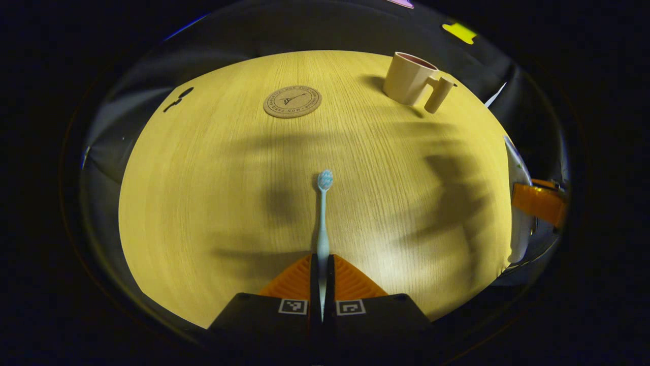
Q1. Which is nearer to us in this shot, the surface at column 297, row 274 or the surface at column 434, row 210?
A1. the surface at column 297, row 274

Q2. Which is nearer to us in this shot, the surface at column 210, row 207 or the surface at column 231, row 111?
A2. the surface at column 210, row 207

Q3. Which is nearer to us in this shot, the surface at column 398, row 185 or the surface at column 332, row 119?
A3. the surface at column 398, row 185

Q4. In this picture, how far from the camera is the surface at column 391, row 130?
A4. 0.195 metres

